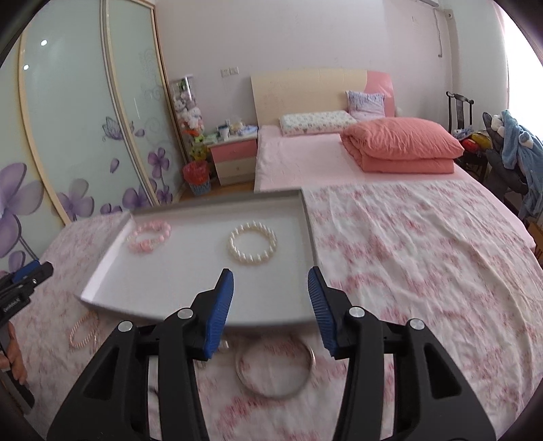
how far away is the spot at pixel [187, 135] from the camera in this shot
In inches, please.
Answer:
75.0 inches.
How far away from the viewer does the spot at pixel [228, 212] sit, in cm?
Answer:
32.9 centimeters.
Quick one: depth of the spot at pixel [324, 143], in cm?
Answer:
140.2 centimeters.
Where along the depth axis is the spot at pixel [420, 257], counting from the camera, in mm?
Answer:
210 millimeters.
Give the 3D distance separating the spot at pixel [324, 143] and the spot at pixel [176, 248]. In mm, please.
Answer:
1367 millimeters.
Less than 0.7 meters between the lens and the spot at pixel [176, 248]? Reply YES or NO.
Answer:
YES.
